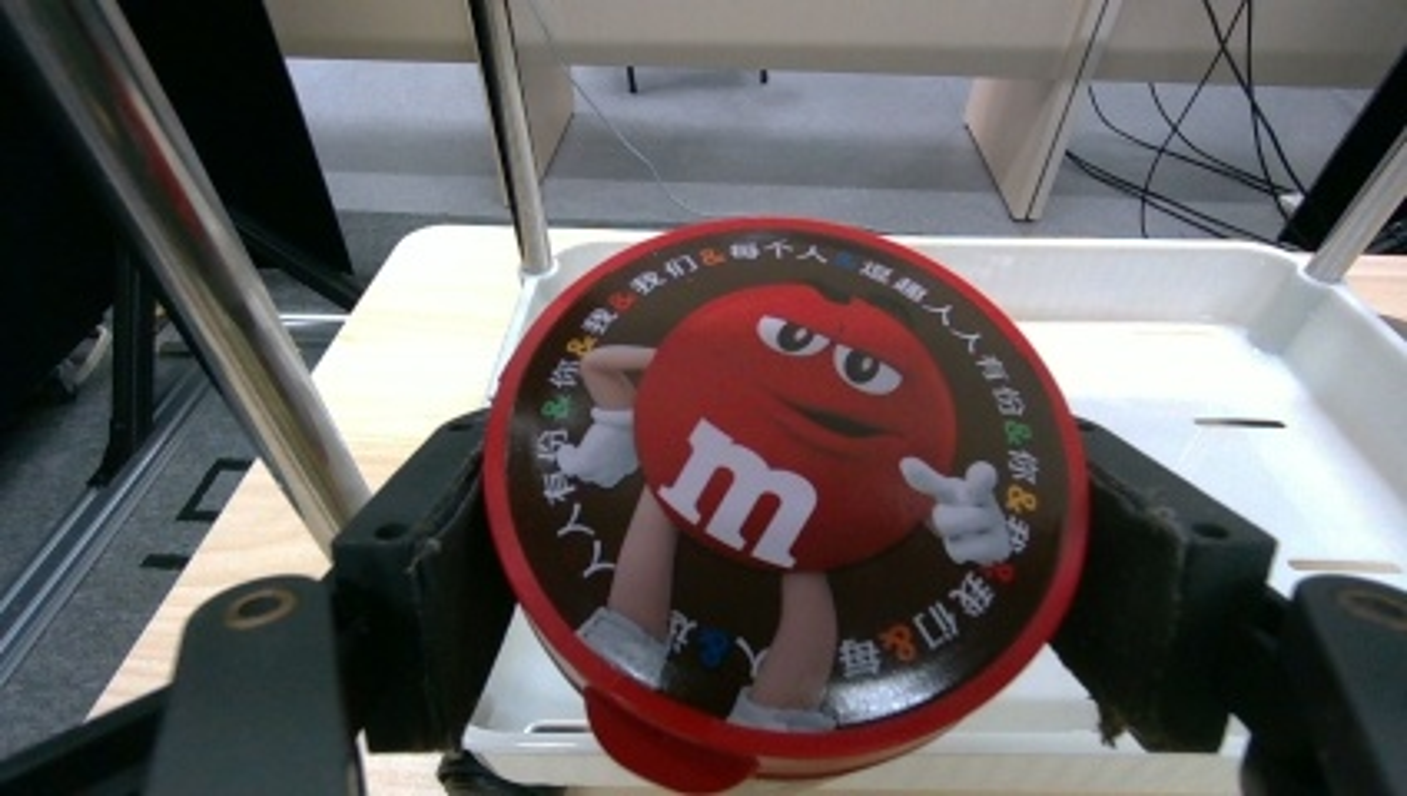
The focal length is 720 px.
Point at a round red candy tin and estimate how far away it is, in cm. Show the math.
Pixel: (784, 462)
Endpoints: (529, 619), (1040, 364)
Apparent span = √((1040 − 529)² + (619 − 364)²) = 571 px
Actual span ≈ 6.5 cm
Distance from the camera = focal length × actual span / apparent span = 720 × 6.5 / 571 = 8.2 cm
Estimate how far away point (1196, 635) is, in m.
0.07
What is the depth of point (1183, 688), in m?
0.07
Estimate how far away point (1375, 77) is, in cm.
136.5
